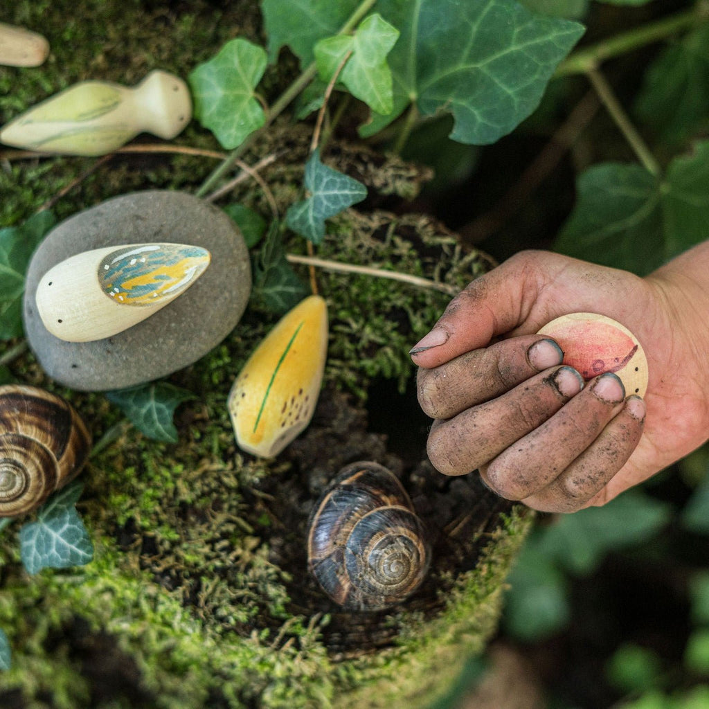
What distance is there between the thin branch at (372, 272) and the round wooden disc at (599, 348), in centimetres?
The distance is about 8.0 cm.

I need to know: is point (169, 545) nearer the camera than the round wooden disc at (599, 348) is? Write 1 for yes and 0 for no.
0

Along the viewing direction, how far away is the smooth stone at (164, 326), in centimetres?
Looks like 26.6 cm.

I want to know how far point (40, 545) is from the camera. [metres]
Its depth is about 0.275 m.

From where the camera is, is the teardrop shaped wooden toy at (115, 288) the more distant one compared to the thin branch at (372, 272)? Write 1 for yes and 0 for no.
0

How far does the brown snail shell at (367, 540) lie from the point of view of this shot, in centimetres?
Close to 25.9 cm.

